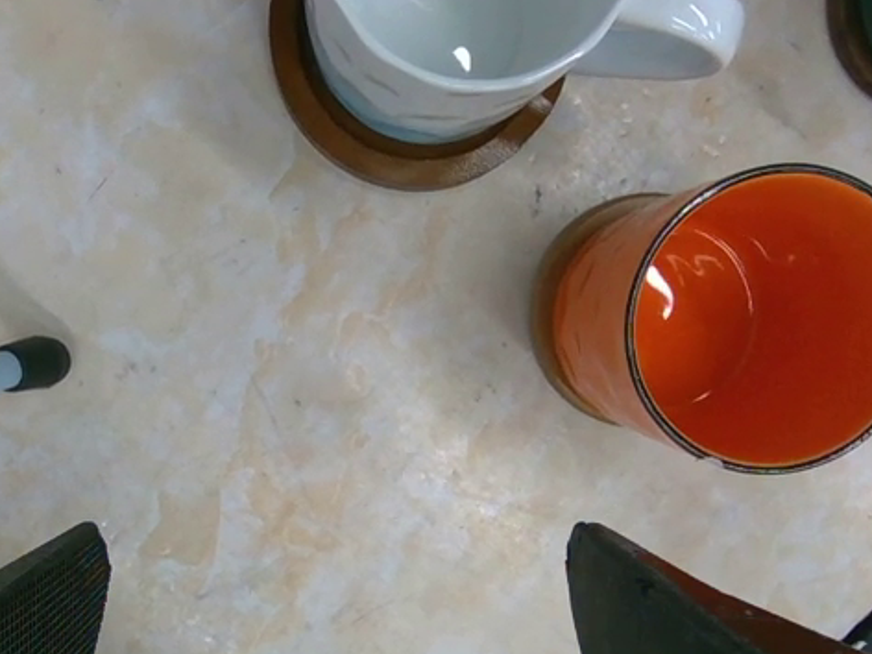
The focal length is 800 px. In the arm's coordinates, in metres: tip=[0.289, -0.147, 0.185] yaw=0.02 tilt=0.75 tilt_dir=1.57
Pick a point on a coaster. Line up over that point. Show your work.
Coaster: at (392, 163)
Spot straight below the gripper: (328, 438)
Error right in the image: about 0.024 m
Error up in the image: about 0.103 m
Image right, in the arm's axes = (cos(yaw), sin(yaw)) = (cos(0.02), sin(0.02)) = (1.000, 0.020)
Image up, in the arm's axes = (-sin(yaw), cos(yaw)) = (-0.020, 1.000)
Move = error right * image right + error up * image up = 0.024 * (1.000, 0.020) + 0.103 * (-0.020, 1.000) = (0.022, 0.103) m
New position = tip + move = (0.289, -0.147) + (0.022, 0.103) = (0.311, -0.044) m
Length of the move = sqrt(0.022^2 + 0.103^2) = 0.105 m
Lined up already (within 0.02 m)? 0.105 >= 0.02, so no
